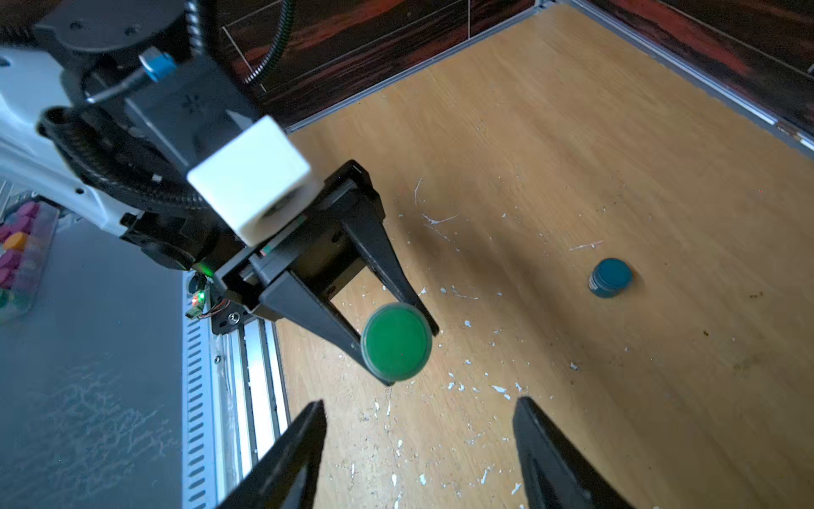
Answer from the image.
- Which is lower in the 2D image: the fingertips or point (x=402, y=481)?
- Point (x=402, y=481).
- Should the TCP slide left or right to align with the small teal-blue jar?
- Right.
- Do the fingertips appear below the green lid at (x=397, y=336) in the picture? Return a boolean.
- True.
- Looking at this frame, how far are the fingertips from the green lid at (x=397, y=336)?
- 38 mm.
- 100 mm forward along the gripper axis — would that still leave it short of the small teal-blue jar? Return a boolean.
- True
